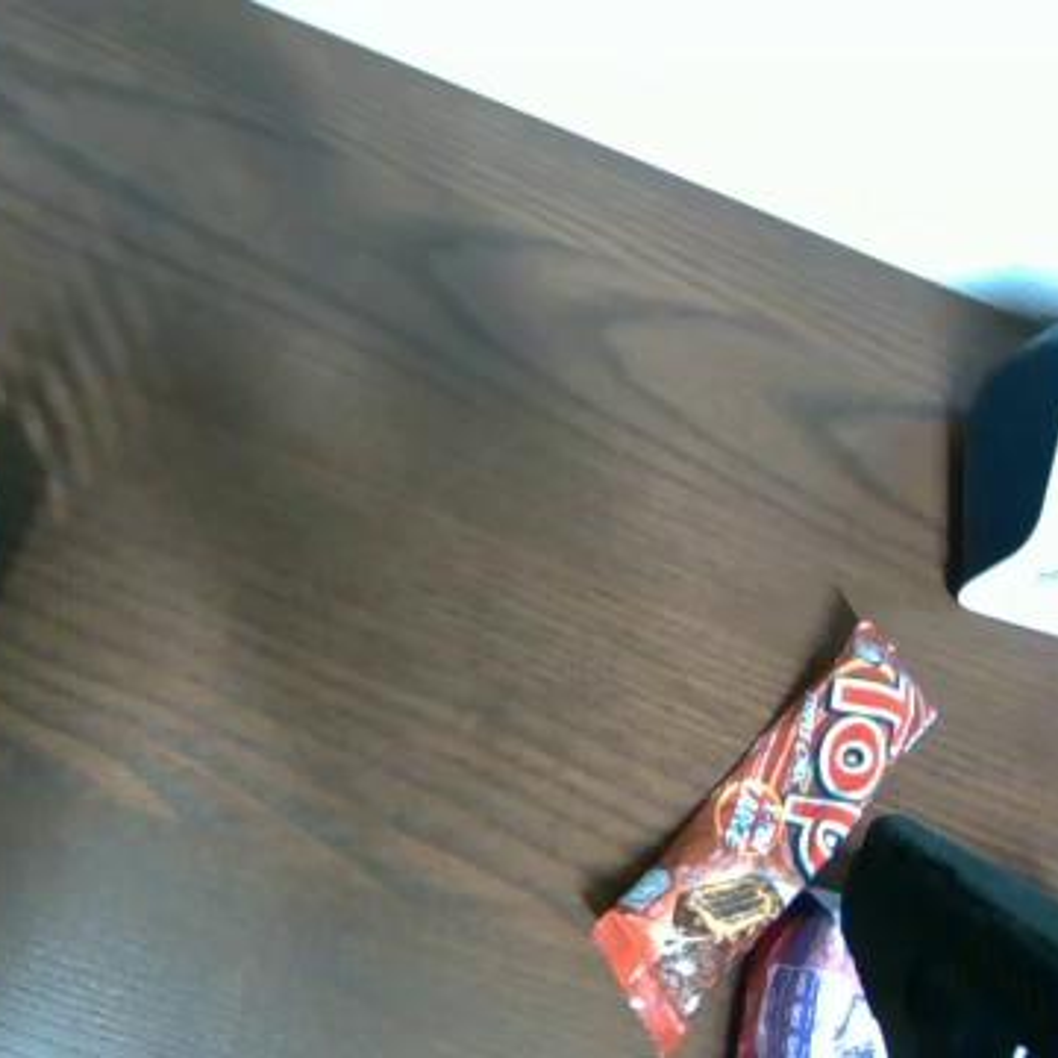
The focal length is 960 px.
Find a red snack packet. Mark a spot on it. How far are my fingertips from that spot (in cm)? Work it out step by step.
Where the fingertips would meet: pixel (379, 868), depth ≈ 9.5 cm
Red snack packet: pixel (771, 824), depth ≈ 34.5 cm
Ahead = object depth - fingertip depth = 34.5 - 9.5 = 25.0 cm
Right of the fingertips ≈ 14.0 cm
Down from the fingertips ≈ 7.3 cm
Distance = √(ahead² + right² + down²) = √(25.0² + 14.0² + 7.3²) = 29.6 cm
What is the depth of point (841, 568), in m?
0.41
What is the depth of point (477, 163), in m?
0.44
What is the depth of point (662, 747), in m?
0.37
